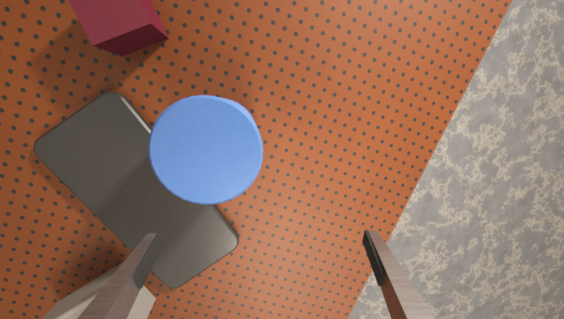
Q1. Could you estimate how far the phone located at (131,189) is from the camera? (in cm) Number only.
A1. 19.0

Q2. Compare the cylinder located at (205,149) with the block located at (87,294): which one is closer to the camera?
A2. cylinder

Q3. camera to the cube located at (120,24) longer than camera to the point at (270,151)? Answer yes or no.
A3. no

